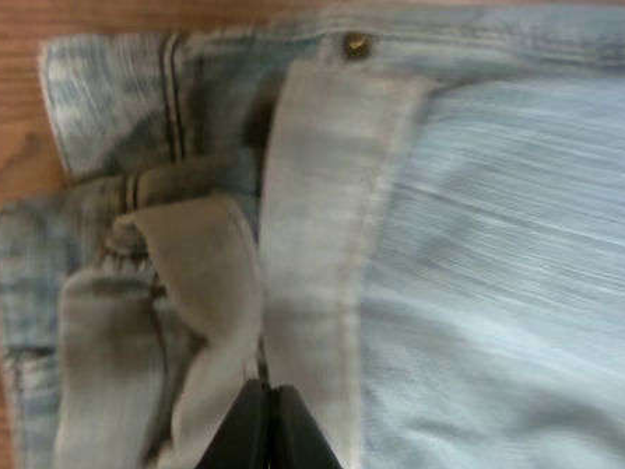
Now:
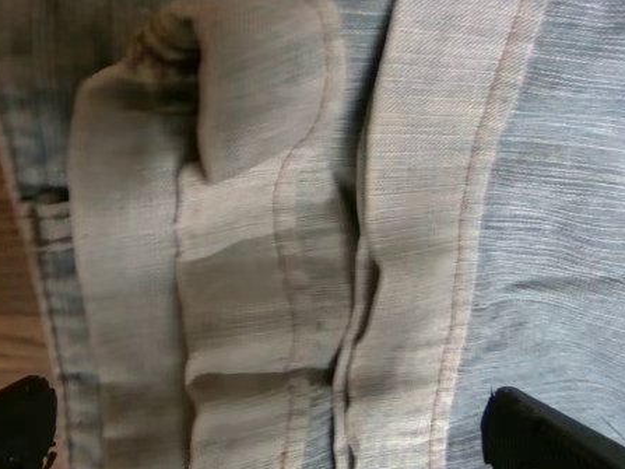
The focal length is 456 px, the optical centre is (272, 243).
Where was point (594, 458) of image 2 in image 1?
on the gripper
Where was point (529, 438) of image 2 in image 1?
on the gripper
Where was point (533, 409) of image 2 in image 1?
on the gripper
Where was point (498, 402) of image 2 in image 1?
on the gripper
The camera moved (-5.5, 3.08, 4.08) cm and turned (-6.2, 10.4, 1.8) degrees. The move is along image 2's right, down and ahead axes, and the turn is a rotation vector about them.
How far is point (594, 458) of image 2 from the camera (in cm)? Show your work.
In image 1: it moves with the camera, so can't triangulate
Depth by eye: about 6.4 cm
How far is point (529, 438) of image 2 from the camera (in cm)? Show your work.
In image 1: it moves with the camera, so can't triangulate
Depth by eye: about 7.9 cm
